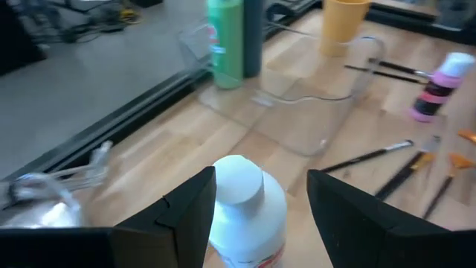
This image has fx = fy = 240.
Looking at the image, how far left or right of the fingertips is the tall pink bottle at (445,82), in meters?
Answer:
Around 0.257 meters right.
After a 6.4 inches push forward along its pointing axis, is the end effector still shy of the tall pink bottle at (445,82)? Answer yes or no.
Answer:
yes
